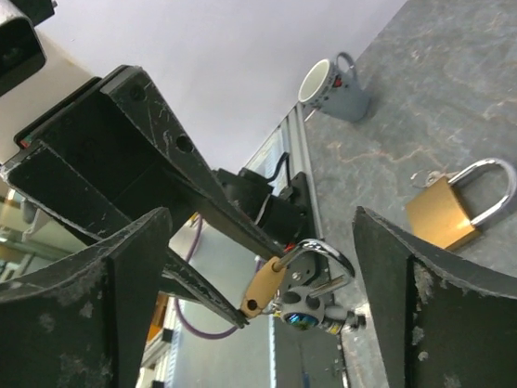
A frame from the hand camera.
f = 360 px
Are the jaws nearer the white cup or the brass padlock at pixel [439, 220]? brass padlock
